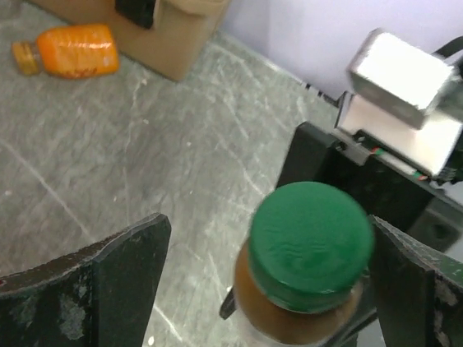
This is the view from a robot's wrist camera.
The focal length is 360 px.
Q: Looking at the image, is the green cap at (310, 235) situated on the gripper's left or right?
A: right
Q: How far from the camera would you say the green cap at (310, 235) is in cm? Number only.
A: 11.0
